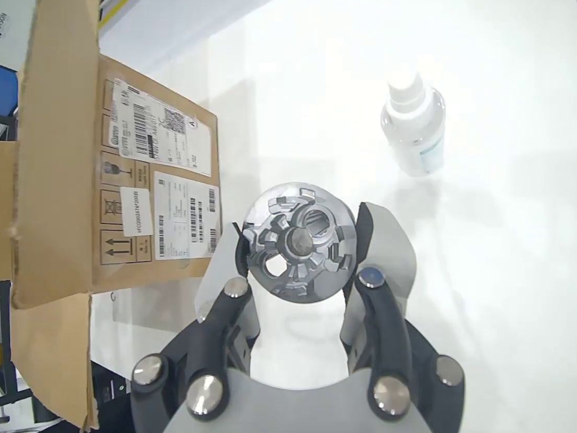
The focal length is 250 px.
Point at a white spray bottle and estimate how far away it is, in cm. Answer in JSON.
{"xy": [415, 131], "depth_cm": 15.4}
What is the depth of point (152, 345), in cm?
41.4
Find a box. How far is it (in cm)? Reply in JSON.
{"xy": [156, 167], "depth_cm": 28.0}
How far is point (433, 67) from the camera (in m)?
0.239
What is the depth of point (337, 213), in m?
0.113
